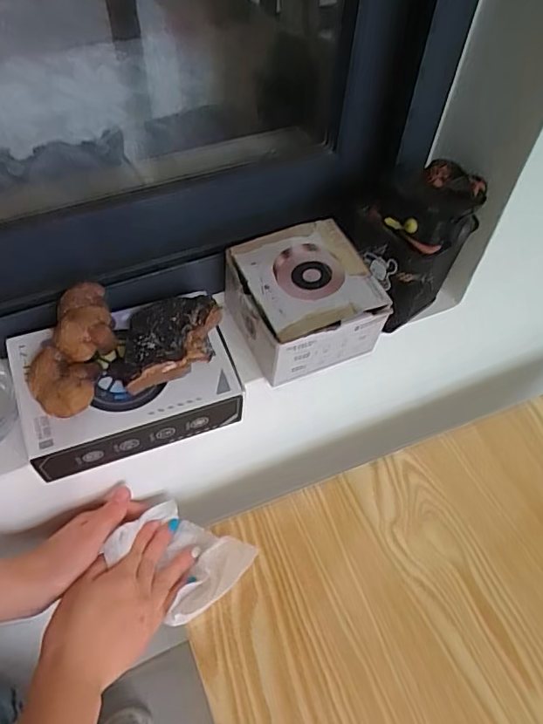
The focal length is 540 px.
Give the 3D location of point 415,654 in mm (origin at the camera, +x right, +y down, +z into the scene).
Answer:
(120, 244, 450)

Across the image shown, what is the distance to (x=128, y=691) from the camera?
1.09 m

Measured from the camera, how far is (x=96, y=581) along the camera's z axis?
16.35 inches

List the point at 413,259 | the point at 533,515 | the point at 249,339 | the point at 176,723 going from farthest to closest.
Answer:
1. the point at 176,723
2. the point at 533,515
3. the point at 249,339
4. the point at 413,259

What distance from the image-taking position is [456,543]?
50.9 cm

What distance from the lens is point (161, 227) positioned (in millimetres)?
436

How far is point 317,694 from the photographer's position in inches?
17.02

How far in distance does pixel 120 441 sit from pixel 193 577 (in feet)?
0.55

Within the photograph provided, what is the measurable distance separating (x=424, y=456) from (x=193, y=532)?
245mm

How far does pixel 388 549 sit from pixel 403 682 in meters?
0.11

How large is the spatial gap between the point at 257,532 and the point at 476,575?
20.2cm

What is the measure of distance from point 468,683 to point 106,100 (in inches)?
31.14

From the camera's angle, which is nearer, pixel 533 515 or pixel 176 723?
pixel 533 515

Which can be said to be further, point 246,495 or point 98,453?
point 246,495

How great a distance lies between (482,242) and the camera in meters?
0.44

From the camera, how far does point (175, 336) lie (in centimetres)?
38.2

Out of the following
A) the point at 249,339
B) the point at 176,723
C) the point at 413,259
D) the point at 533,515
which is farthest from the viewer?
the point at 176,723

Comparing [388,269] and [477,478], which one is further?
[477,478]

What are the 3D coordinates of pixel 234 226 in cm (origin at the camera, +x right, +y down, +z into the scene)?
(-3.1, -11.4, 45.5)

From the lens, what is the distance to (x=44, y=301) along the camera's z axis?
41.1cm

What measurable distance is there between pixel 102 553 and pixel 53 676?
0.09 metres

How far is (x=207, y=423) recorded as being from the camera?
1.329 ft

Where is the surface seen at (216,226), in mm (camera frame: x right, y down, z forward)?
(-45, -113, 450)
